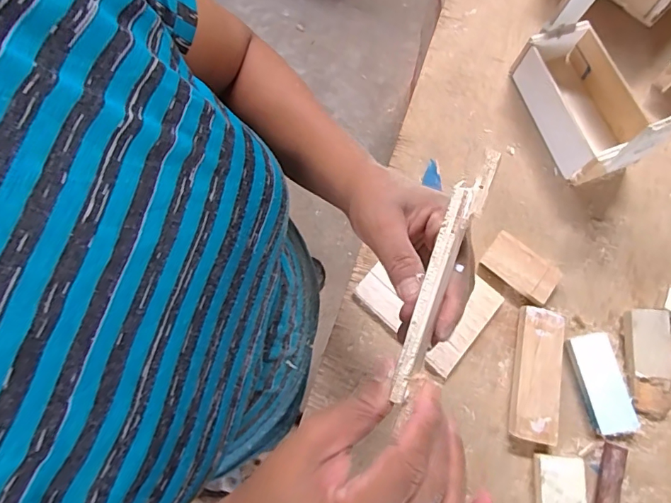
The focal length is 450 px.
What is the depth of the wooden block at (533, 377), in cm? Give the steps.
Opposite edges: (541, 308), (531, 444)
Actual size ≈ 13.1 cm
Apparent size = √((541 − 531)² + (444 − 308)²) = 136 px
Distance = focal length × actual size ÷ apparent size = 450 × 13.1 ÷ 136 = 43.3 cm
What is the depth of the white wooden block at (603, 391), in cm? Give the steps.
Opposite edges: (584, 334), (619, 437)
Actual size ≈ 10.4 cm
Apparent size = √((619 − 584)² + (437 − 334)²) = 109 px
Distance = focal length × actual size ÷ apparent size = 450 × 10.4 ÷ 109 = 42.9 cm
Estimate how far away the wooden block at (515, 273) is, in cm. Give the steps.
Opposite edges: (488, 246), (553, 292)
Actual size ≈ 8.2 cm
Apparent size = √((553 − 488)² + (292 − 246)²) = 80 px
Distance = focal length × actual size ÷ apparent size = 450 × 8.2 ÷ 80 = 46.1 cm
